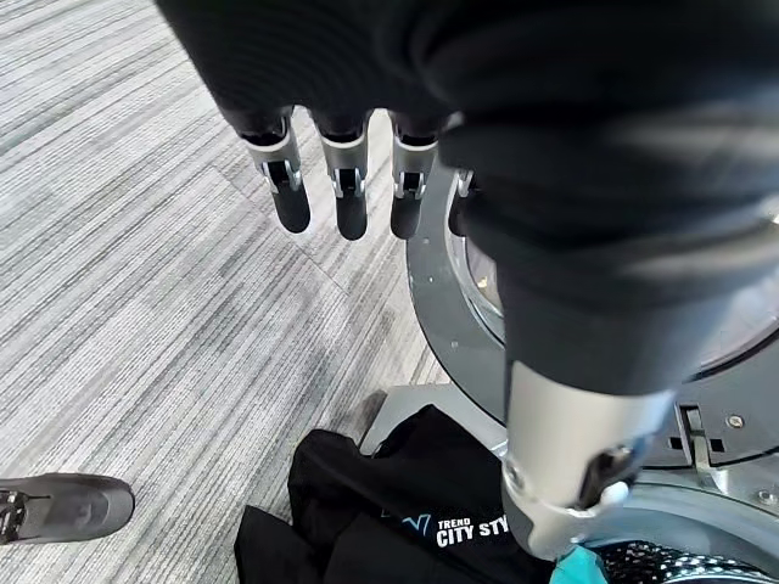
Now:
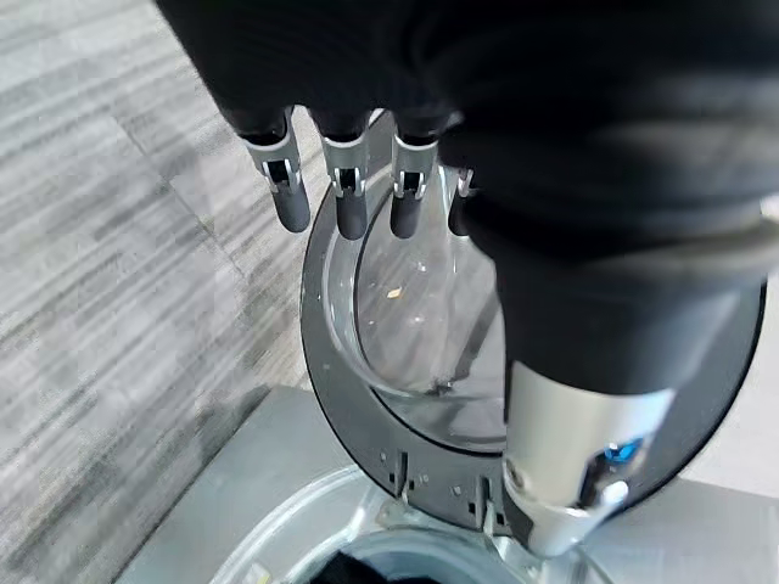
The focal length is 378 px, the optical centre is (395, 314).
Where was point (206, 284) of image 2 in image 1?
[313, 302]
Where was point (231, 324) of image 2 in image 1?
[340, 335]
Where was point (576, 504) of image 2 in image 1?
on the gripper
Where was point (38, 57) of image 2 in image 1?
[152, 131]
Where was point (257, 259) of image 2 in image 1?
[350, 272]
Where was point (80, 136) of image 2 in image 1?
[196, 190]
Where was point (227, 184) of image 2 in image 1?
[313, 210]
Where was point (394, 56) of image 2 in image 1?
on the gripper
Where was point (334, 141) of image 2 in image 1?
on the gripper
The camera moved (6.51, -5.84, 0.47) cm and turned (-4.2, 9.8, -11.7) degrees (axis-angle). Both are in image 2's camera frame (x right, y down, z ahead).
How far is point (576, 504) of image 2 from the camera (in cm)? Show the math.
Match in image 1: it moves with the camera, so can't triangulate
Depth by eye ≈ 10.7 cm
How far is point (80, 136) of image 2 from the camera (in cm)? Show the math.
Match in image 1: (196, 190)
Lens distortion: small
With the camera's turn undone = (196, 190) rotated by (4.2, -9.8, 11.7) degrees = (134, 92)
Parallax in x = 134 − 80 = 54 px
Pixels from centre = 134 − 395 = -261 px
Depth = (focal length × move right − pixels from centre × move ahead) / parallax = (378 × 6.51 − (-261) × 0.47) / 54 = (2460.78 − (-122.67)) / 54 = 2583.45 / 54 = 47.8 cm
